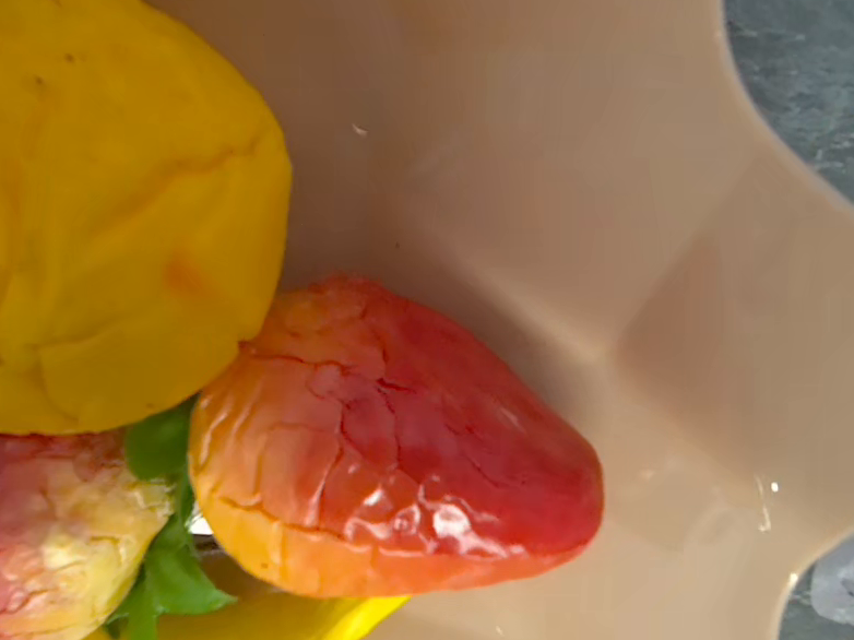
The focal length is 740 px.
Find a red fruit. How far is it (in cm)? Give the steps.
Pixel: (387, 469)
Edge pixels: (295, 593), (489, 350)
Size in pixels = √((489 - 295)² + (593 - 350)²) = 311 px
Actual size ≈ 5.1 cm
Distance from the camera = focal length × actual size / size in pixels = 740 × 5.1 / 311 = 12.1 cm
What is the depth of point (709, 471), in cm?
13.7
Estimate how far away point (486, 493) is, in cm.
11.8
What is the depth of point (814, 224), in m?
0.110
